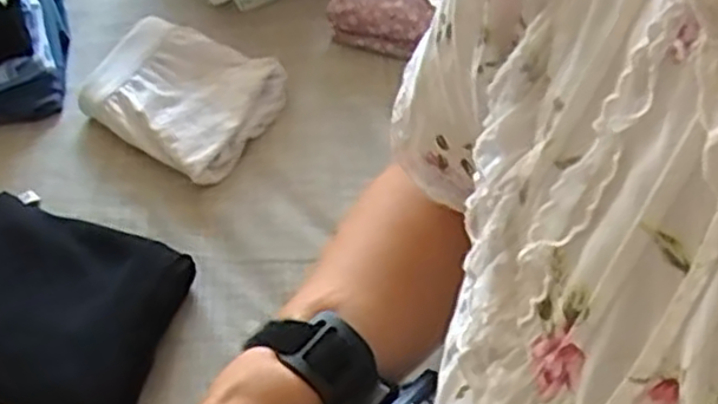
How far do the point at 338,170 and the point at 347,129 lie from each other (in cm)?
4.7

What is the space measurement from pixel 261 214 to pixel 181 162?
0.08 metres

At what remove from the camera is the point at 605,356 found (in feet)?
0.76

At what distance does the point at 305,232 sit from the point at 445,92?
334mm

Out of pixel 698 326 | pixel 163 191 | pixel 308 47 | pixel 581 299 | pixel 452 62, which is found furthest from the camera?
pixel 308 47

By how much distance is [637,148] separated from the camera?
0.23m

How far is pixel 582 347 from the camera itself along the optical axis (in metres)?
0.24

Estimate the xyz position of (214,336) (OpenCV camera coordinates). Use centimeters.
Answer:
(-11.2, 10.4, 63.5)

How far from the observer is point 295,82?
76.1 centimetres

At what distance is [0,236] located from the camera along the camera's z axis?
25.71 inches

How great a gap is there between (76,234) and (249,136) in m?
0.17

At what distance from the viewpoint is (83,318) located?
0.61 meters

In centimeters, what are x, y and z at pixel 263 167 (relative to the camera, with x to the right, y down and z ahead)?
(-8.3, -3.1, 72.0)

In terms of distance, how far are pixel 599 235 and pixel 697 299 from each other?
0.04m

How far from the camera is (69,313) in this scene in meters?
0.62

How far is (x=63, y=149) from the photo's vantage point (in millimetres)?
746

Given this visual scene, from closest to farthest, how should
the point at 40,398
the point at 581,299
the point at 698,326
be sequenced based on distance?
the point at 698,326
the point at 581,299
the point at 40,398

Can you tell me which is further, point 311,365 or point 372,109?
point 372,109

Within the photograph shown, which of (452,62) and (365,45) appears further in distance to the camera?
(365,45)

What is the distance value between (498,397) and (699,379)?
2.71 inches

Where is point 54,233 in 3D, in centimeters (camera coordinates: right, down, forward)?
(-24.5, 2.5, 65.7)

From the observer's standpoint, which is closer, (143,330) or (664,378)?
(664,378)

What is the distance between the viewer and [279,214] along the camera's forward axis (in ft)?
2.29
